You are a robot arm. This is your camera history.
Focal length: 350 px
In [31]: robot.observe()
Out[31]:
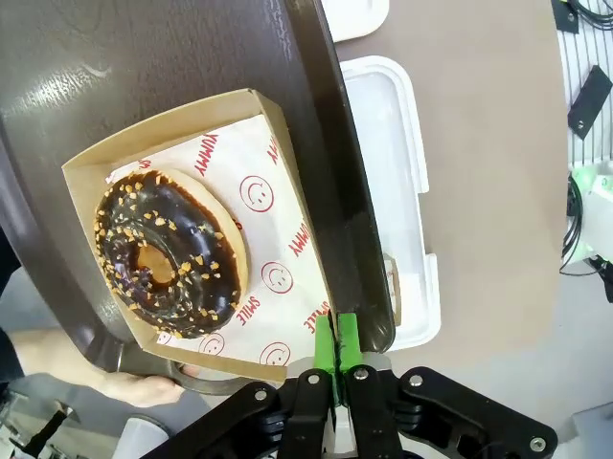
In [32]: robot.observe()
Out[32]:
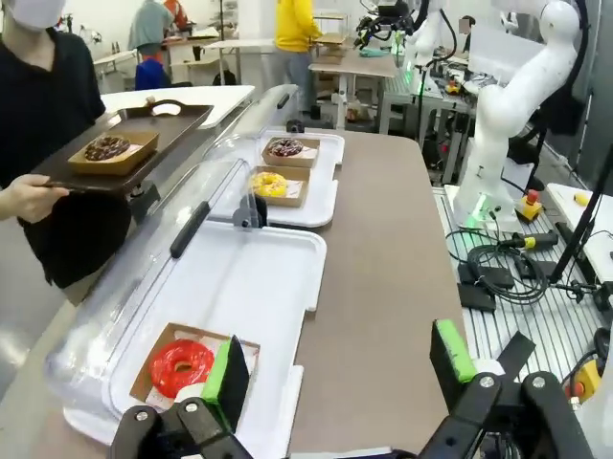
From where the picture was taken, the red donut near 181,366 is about 410 mm away.
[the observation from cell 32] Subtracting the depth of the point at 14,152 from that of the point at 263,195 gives 318 mm.
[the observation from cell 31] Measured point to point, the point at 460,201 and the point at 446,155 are 76 mm apart.
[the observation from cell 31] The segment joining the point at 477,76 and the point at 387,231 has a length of 256 mm.
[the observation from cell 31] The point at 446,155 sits 444 mm from the camera.
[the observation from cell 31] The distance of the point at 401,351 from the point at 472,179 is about 336 mm.
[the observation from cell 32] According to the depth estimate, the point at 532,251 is 872 mm from the camera.
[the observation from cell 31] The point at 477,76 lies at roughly 394 mm from the camera.
